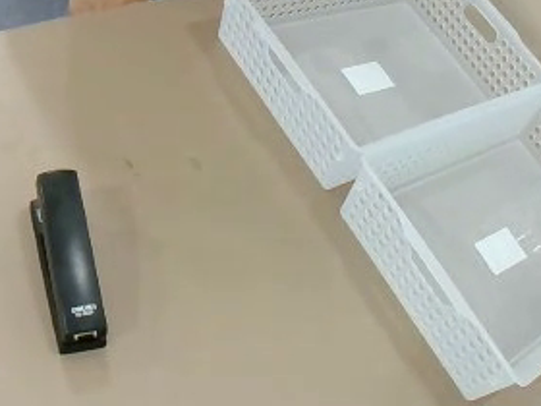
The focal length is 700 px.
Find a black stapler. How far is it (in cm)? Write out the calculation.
Position in the image: (68, 258)
Edge pixels: (49, 170), (85, 350)
Size in pixels = sqrt((85 - 49)^2 + (350 - 170)^2) = 184 px
Real size ≈ 12.1 cm
Distance = focal length * real size / size in pixels = 700 * 12.1 / 184 = 46.0 cm
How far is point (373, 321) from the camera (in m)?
0.545
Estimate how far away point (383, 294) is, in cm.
56.1
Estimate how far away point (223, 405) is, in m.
0.464
